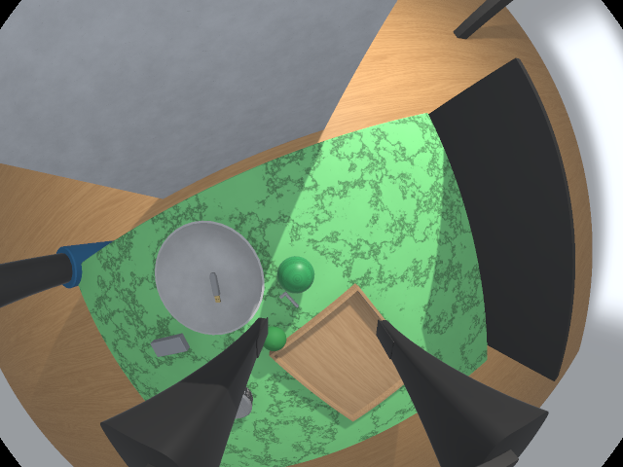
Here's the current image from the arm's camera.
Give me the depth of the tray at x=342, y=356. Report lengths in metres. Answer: 0.389 m
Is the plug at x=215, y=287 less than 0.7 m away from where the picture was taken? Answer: yes
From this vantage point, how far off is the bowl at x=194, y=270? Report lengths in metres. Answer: 0.344 m
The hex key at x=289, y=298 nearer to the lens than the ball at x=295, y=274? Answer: no
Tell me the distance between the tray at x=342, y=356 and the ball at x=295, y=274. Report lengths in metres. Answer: 0.203 m
